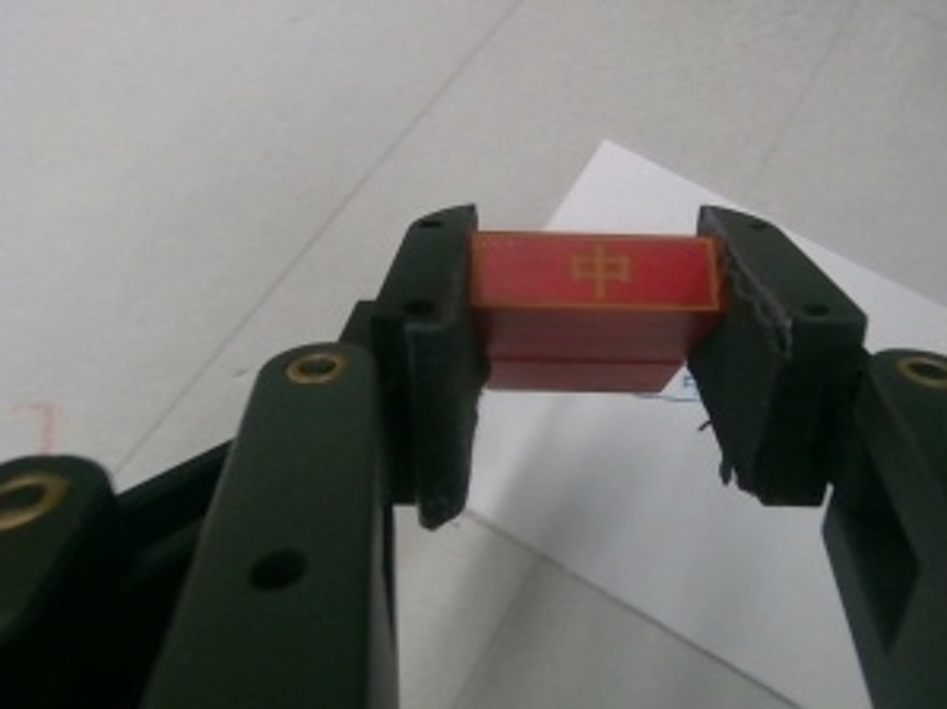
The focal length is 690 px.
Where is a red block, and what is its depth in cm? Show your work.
Location: (597, 305)
Edges: (478, 309), (721, 316)
Apparent span = √((721 − 478)² + (316 − 309)²) = 243 px
True span ≈ 2.9 cm
Distance from the camera = focal length × true span ÷ apparent span = 690 × 2.9 ÷ 243 = 8.2 cm
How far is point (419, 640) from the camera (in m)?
0.14
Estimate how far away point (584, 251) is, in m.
0.08
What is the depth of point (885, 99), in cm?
20.8
